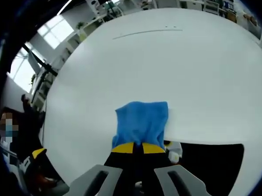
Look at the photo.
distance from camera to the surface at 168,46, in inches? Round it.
Roughly 8in
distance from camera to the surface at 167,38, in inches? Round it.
Roughly 9in
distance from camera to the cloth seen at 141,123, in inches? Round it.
Roughly 4in
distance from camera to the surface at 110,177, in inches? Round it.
Roughly 2in
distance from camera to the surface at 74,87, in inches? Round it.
Roughly 11in
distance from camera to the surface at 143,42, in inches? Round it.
Roughly 10in
